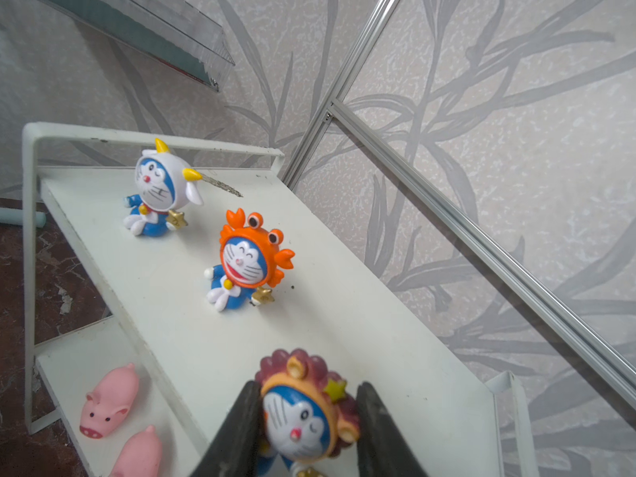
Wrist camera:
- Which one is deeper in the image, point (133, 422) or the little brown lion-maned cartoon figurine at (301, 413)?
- Point (133, 422)
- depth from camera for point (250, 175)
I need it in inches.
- Roughly 10.5 inches
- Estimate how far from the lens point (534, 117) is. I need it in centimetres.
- Roughly 43.0 centimetres
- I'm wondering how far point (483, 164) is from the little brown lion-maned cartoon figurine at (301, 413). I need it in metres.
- Roughly 0.515 metres
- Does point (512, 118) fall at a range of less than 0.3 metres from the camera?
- No
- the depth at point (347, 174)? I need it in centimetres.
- Roughly 67.6 centimetres
